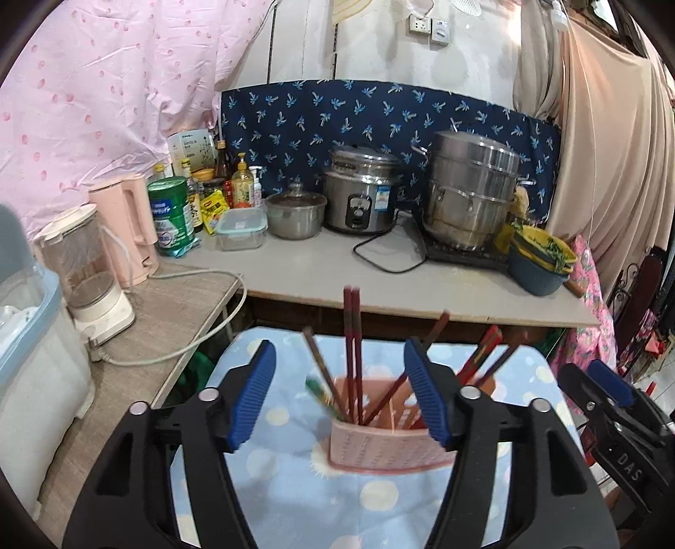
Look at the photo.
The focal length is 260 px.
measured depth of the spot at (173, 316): 0.410 meters
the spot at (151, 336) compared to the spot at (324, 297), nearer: The spot at (151, 336)
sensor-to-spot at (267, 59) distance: 0.809 meters
